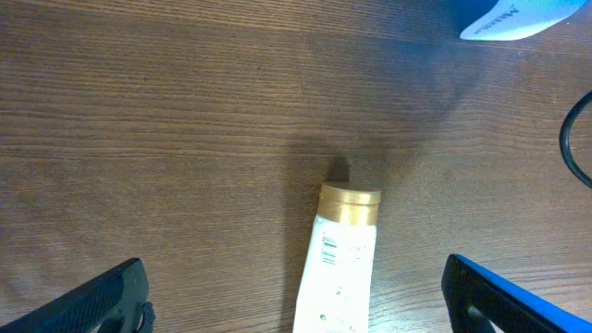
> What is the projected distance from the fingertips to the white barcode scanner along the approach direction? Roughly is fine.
22 centimeters
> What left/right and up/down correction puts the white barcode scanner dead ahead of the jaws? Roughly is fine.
right by 19 centimeters; up by 7 centimeters
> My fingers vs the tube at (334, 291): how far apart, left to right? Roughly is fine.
right by 3 centimeters
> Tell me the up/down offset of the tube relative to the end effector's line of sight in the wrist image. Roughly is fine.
down by 12 centimeters
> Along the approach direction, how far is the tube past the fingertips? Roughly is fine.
10 centimeters
